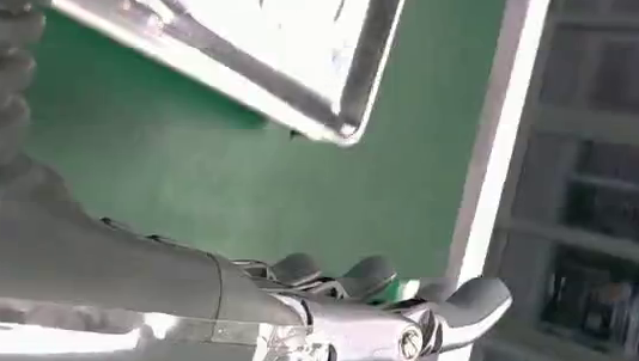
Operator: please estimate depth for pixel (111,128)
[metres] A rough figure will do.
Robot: about 0.31 m
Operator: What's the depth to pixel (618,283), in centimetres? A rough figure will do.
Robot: about 245 cm
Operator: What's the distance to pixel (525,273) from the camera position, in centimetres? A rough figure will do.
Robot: about 268 cm
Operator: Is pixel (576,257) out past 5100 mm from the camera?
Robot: no
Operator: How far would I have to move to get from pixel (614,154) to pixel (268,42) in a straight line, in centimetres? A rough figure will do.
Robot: about 273 cm
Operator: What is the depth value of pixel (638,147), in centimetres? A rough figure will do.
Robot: about 246 cm
